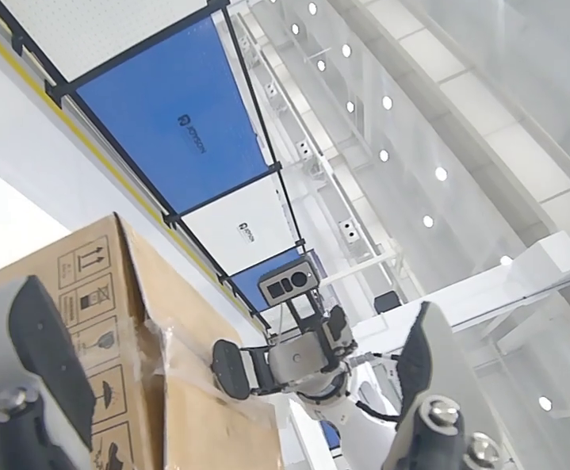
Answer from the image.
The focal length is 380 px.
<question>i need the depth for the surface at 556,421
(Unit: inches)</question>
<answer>Somewhere near 221.6 inches.</answer>
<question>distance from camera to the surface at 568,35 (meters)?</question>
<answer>Around 4.553 meters.</answer>
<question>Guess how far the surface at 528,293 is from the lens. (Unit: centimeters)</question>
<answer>Close to 483.8 centimeters.</answer>
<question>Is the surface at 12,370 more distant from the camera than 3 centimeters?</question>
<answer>Yes.</answer>
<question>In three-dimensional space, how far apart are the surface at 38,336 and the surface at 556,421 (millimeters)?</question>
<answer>Straight line: 7409 millimeters.</answer>
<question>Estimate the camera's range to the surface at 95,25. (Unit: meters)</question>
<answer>Approximately 2.037 meters.</answer>
